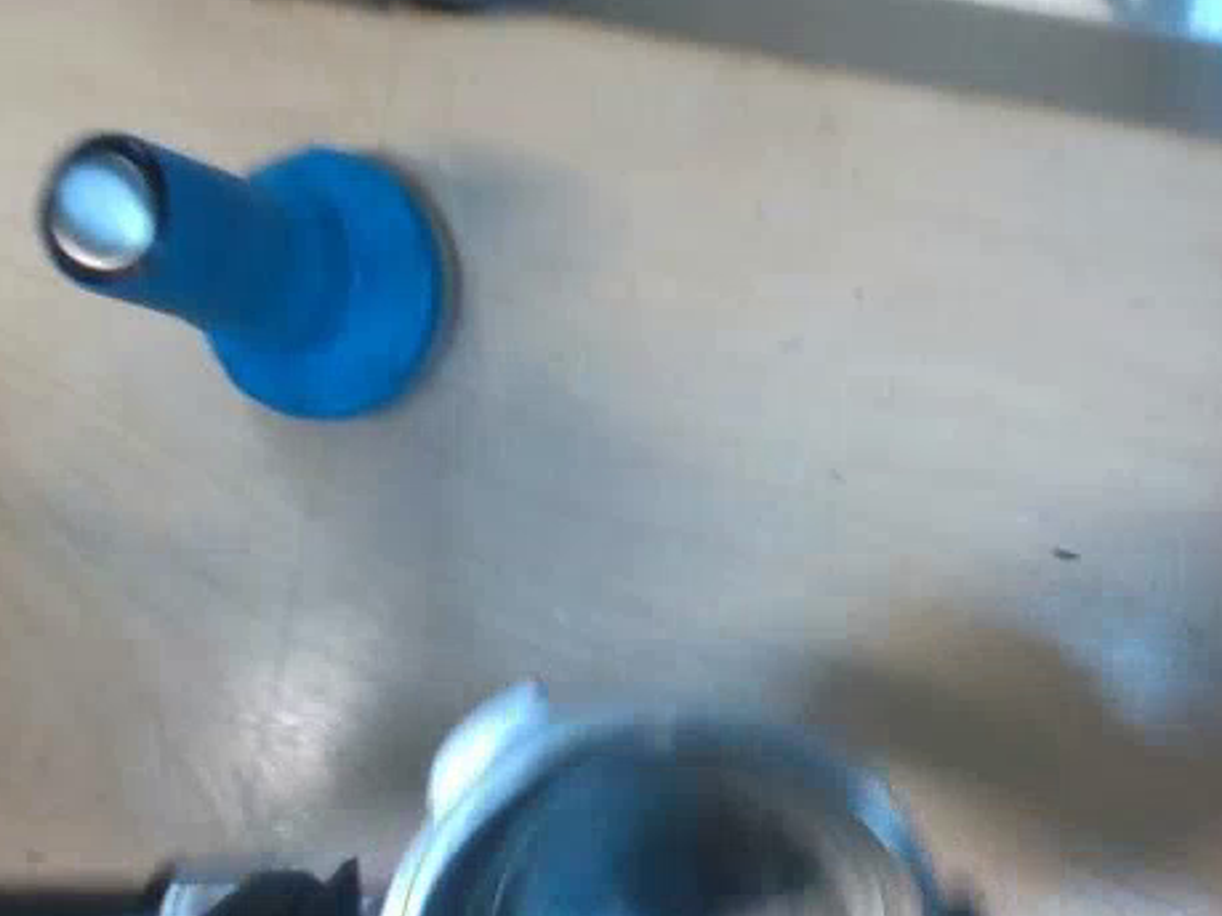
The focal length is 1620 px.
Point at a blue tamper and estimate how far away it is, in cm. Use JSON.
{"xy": [302, 262], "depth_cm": 28.5}
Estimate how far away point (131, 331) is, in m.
0.334
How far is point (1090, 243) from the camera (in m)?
0.279
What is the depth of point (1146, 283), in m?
0.276
